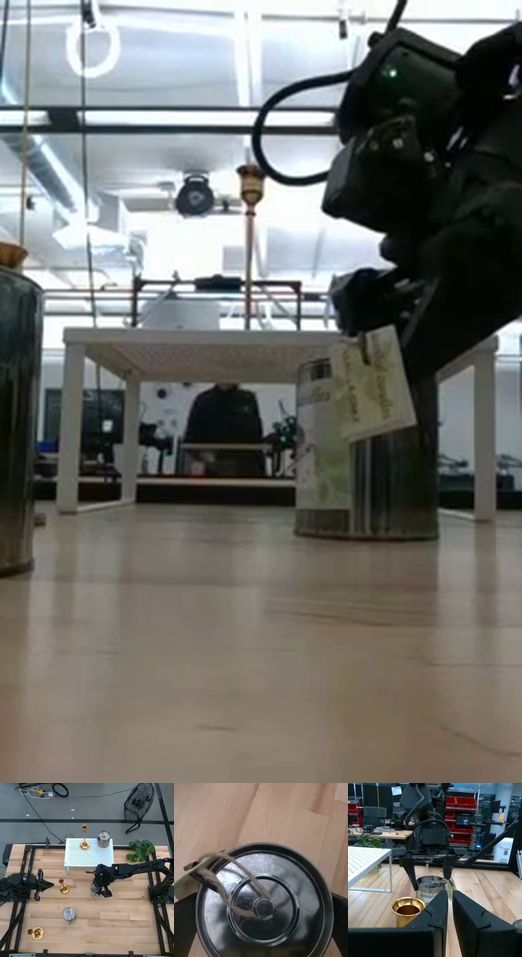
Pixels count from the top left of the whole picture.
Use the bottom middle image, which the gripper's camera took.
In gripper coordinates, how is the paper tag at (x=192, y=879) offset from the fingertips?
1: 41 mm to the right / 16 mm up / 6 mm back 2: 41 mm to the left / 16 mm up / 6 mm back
2: 41 mm to the left / 16 mm up / 6 mm back

